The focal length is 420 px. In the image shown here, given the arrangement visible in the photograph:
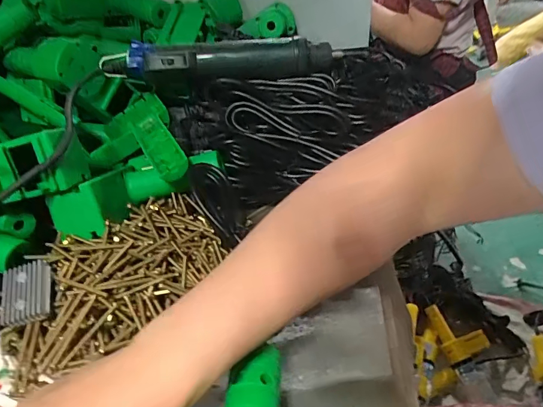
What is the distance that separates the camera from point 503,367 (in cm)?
115.5

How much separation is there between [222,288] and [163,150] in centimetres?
22.9

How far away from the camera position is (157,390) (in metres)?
0.210

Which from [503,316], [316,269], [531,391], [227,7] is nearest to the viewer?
[316,269]

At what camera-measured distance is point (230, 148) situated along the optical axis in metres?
0.446

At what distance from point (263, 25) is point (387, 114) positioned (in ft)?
0.760

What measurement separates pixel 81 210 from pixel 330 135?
10.76 inches

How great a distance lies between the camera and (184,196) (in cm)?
45.2

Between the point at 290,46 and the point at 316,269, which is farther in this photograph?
the point at 290,46

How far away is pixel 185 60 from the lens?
444 mm

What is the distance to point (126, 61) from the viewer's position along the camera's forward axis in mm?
450

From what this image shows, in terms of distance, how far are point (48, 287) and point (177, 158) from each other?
162 mm

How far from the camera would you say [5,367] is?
11.87 inches

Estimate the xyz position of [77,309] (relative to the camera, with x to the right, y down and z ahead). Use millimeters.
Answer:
(-150, 82, 324)

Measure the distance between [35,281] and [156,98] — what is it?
0.867 ft

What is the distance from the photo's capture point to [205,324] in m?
0.226

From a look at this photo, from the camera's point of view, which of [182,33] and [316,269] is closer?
[316,269]

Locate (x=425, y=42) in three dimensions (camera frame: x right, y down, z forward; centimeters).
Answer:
(40.9, -42.8, 113.5)

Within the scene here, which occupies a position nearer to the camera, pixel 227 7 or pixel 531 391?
pixel 227 7

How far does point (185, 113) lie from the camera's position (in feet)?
1.673

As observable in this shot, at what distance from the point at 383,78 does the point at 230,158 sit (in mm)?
229

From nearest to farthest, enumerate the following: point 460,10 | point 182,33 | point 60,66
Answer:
point 60,66
point 182,33
point 460,10

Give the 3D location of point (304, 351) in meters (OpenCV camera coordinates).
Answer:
(0.025, 0.114, 0.326)
